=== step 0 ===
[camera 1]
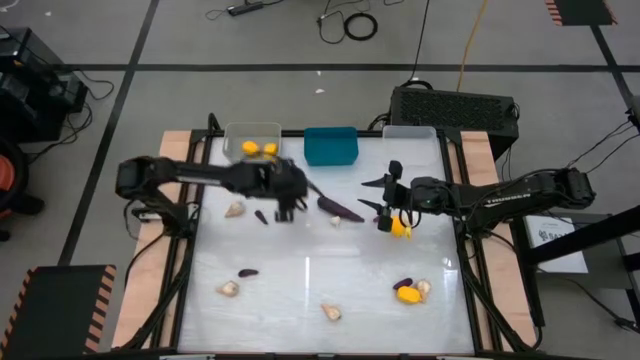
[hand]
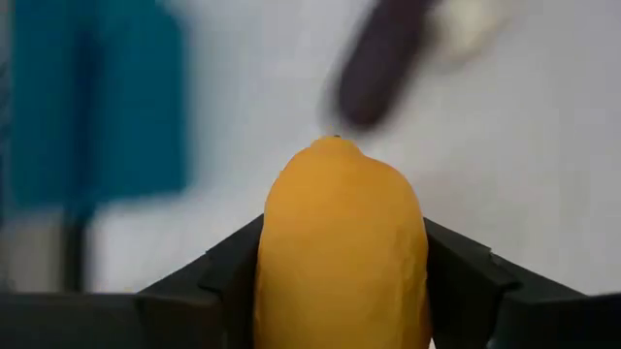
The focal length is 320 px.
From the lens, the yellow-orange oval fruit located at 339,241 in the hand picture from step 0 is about 7 centimeters away.
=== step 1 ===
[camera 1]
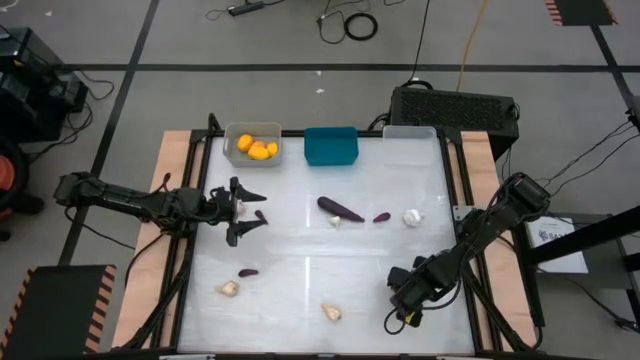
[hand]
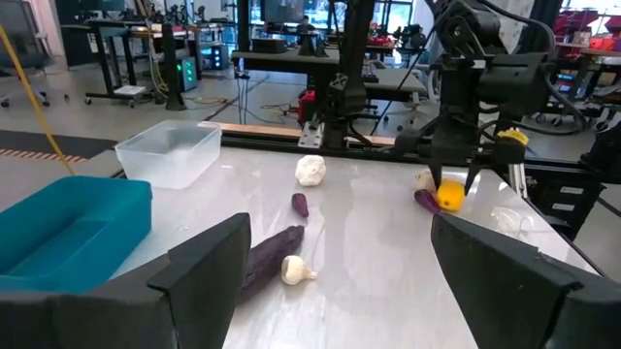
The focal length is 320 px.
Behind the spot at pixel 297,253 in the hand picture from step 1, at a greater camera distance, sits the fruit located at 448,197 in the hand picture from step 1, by 9 centimeters.
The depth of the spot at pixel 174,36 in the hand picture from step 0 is 22 centimeters.
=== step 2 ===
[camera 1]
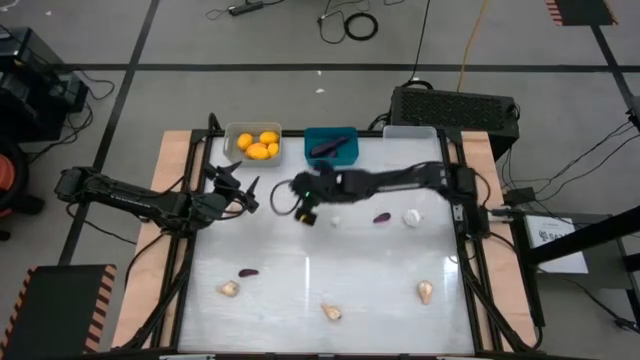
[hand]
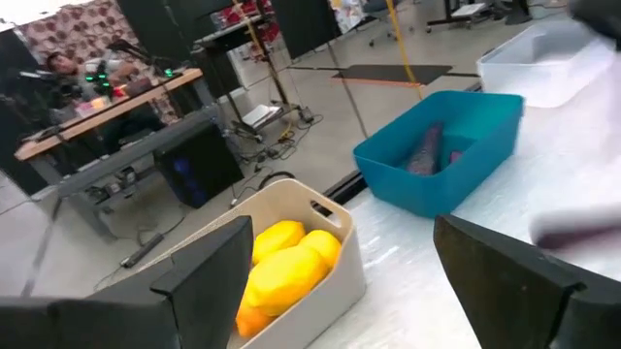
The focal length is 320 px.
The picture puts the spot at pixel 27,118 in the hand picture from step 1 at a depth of 324 centimeters.
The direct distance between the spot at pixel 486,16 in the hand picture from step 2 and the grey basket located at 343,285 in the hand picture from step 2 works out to 440 centimeters.
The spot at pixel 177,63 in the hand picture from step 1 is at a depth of 370 centimeters.
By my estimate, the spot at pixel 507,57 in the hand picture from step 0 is 18 centimeters from the camera.
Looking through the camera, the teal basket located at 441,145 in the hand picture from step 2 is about 44 centimeters away.
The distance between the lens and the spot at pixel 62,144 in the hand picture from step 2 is 223 centimeters.
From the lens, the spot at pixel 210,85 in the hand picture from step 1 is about 464 centimeters away.
